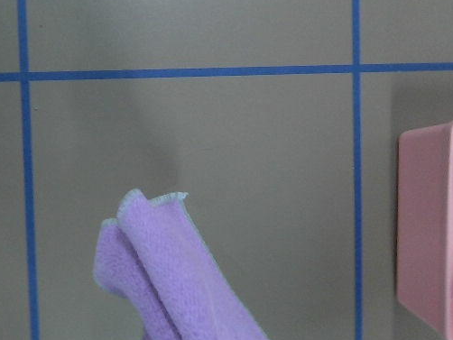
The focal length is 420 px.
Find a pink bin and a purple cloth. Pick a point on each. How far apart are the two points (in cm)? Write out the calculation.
Pink bin: at (431, 151), depth ≈ 46.2 cm
Purple cloth: at (154, 261), depth ≈ 21.4 cm
Difference in the image plane ≈ 30.1 cm
Depth difference = 46.2 − 21.4 = 24.8 cm
Distance = √(difference in the image plane² + depth difference²) = √(30.1² + 24.8²) = 39.0 cm
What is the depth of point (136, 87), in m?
0.492
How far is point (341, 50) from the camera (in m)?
0.516
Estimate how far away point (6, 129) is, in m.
0.478
